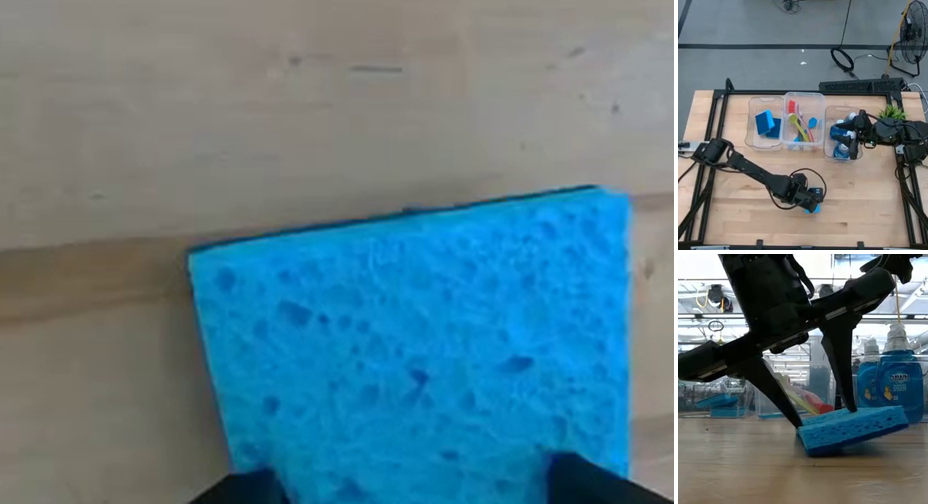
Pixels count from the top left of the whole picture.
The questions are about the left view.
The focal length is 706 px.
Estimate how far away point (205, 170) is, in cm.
10.4
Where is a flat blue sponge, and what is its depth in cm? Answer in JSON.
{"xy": [420, 372], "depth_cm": 10.1}
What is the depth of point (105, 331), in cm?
10.3
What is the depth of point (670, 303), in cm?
14.8
